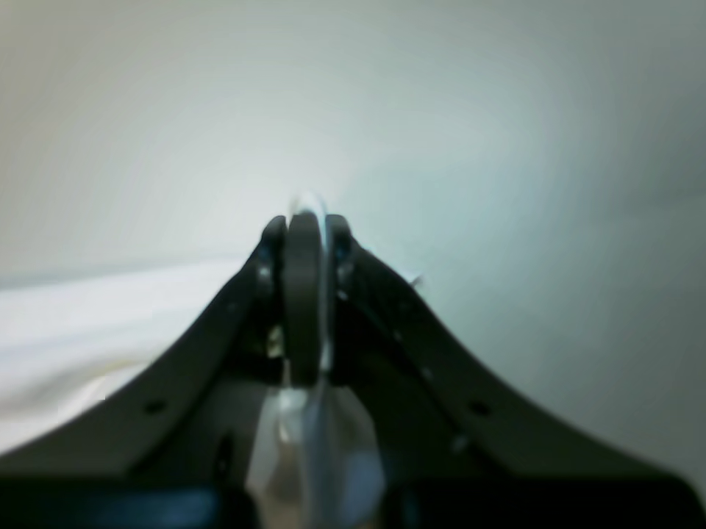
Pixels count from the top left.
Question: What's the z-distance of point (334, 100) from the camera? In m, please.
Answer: It's about 0.161 metres away.

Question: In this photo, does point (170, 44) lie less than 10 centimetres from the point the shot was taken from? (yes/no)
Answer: no

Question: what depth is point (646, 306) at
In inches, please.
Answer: Somewhere near 6.0 inches.

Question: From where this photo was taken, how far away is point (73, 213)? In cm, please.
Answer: It's about 15.3 centimetres away.

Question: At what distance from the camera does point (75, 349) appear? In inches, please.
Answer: Somewhere near 5.6 inches.

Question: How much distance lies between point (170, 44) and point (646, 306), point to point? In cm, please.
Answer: They're about 21.3 centimetres apart.

